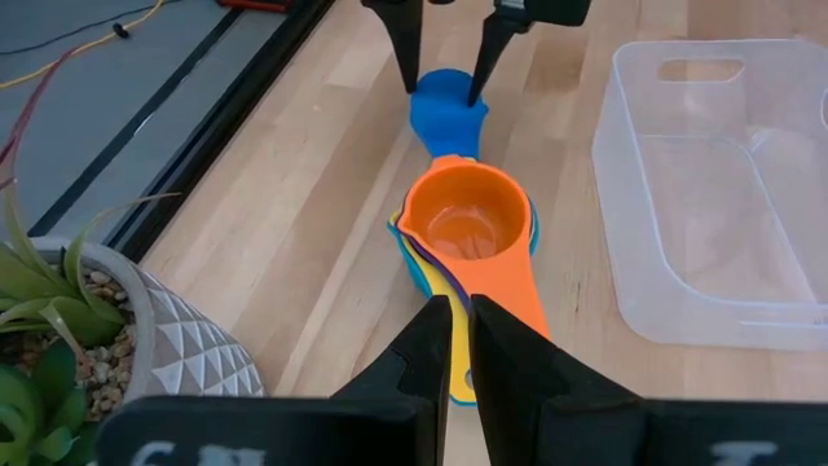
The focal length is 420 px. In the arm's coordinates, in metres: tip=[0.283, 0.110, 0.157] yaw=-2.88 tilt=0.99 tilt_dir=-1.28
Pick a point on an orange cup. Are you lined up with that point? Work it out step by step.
Orange cup: pixel (466, 225)
Going straight down, the gripper lands at: (451, 438)
Error right in the picture ≈ 0.015 m
Error up in the picture ≈ 0.117 m
Picture right, in the arm's axes = (cos(yaw), sin(yaw)) = (cos(-2.88), sin(-2.88)) = (-0.966, -0.259)
Picture up, in the arm's axes = (-sin(yaw), cos(yaw)) = (0.259, -0.966)
Move = error right × picture right + error up × picture up = 0.015 × (-0.966, -0.259) + 0.117 × (0.259, -0.966) = (0.016, -0.117) m
Target = tip + move = (0.283, 0.110) + (0.016, -0.117) = (0.299, -0.007) m
Distance to move = √(0.016² + (-0.117)²) = 0.118 m
Lined up (within 0.02 m)? 0.118 ≥ 0.02, so no
